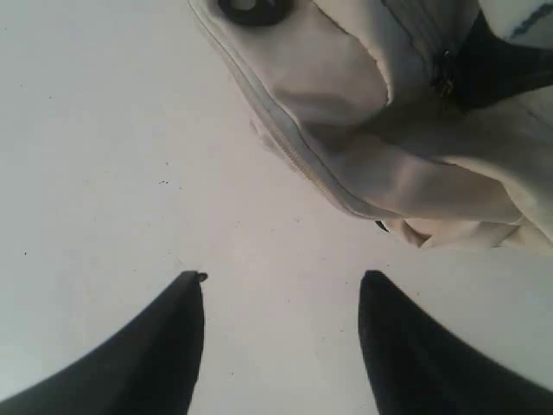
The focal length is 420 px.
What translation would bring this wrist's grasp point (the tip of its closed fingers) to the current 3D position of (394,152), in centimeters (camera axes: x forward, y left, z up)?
(5.8, -4.8, 4.7)

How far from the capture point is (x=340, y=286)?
0.30 meters

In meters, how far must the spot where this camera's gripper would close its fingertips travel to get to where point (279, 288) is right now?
0.20

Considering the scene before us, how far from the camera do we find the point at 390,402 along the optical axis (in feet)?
0.30

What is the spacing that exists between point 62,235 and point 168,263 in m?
0.11

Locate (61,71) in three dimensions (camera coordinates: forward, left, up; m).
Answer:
(0.407, 0.202, 0.111)

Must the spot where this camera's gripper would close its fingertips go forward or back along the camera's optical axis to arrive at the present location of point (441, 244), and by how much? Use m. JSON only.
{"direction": "forward", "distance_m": 0.136}

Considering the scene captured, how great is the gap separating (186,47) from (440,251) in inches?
10.20

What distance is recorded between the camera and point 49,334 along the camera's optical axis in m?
0.37

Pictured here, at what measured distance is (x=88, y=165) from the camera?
1.250ft

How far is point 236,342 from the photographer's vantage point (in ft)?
1.04

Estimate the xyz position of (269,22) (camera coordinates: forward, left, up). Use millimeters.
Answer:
(171, 2, 66)

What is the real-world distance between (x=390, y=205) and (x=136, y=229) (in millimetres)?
241

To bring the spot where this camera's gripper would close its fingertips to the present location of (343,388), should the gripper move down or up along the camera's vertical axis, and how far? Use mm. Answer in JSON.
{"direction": "down", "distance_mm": 103}

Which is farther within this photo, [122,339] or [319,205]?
[319,205]

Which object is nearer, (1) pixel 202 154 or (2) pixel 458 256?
(2) pixel 458 256

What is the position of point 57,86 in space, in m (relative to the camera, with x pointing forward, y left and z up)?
(0.406, 0.206, 0.096)

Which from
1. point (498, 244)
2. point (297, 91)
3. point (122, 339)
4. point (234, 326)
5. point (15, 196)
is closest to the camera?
point (122, 339)

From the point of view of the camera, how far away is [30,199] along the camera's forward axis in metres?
0.40

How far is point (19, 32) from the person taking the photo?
0.43 m

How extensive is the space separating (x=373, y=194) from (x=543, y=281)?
6.00 inches

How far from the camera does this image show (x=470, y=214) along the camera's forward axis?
203 millimetres

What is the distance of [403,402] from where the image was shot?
0.08 m

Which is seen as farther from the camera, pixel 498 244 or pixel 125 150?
pixel 125 150

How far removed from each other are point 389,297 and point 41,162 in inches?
15.38

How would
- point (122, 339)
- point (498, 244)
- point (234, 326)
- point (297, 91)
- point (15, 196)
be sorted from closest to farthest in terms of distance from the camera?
point (122, 339) < point (297, 91) < point (498, 244) < point (234, 326) < point (15, 196)

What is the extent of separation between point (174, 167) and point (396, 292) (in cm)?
27.8
